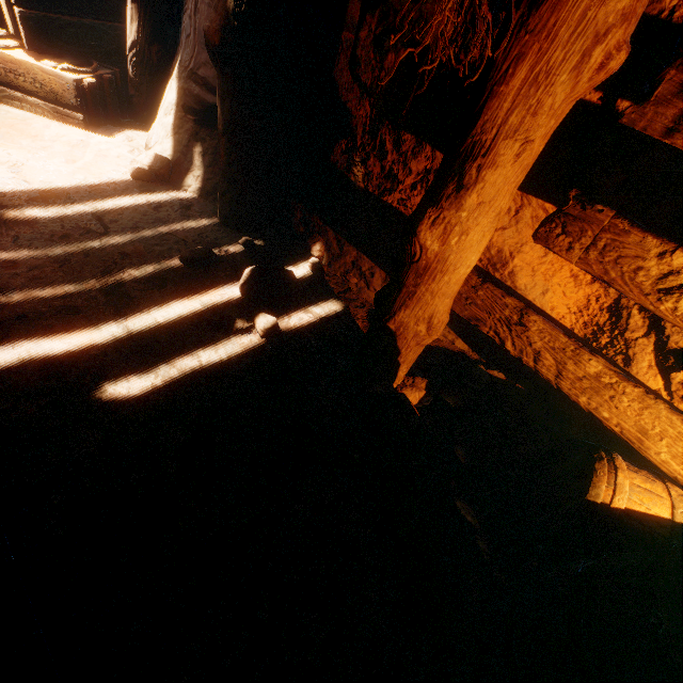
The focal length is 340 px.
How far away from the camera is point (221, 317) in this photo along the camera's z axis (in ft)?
7.60

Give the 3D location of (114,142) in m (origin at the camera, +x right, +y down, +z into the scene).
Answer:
(-2.24, -1.97, 3.38)

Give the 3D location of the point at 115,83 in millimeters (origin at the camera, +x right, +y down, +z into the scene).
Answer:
(-2370, -2706, 3586)

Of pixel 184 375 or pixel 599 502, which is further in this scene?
pixel 184 375

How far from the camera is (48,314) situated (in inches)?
79.4

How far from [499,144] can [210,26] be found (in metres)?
2.04

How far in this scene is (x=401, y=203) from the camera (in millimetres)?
2438

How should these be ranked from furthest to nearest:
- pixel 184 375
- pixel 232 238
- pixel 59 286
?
1. pixel 232 238
2. pixel 59 286
3. pixel 184 375

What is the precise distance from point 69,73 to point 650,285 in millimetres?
4743

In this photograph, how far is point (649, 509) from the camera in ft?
4.82

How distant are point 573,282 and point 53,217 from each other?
361 cm

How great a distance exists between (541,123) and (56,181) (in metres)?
3.48

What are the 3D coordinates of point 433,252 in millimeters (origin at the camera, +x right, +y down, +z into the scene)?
(416, -401, 1538)

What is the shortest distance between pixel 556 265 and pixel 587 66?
47.3 inches

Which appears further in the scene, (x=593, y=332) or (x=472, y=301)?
(x=593, y=332)

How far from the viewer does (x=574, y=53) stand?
105cm

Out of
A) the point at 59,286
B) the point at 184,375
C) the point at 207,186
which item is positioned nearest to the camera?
the point at 184,375

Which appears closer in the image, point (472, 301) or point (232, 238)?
point (472, 301)

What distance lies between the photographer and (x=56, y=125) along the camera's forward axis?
10.8ft

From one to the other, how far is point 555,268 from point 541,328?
643mm

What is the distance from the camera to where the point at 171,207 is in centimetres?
300

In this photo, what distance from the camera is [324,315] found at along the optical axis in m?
2.71

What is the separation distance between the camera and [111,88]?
11.4 feet
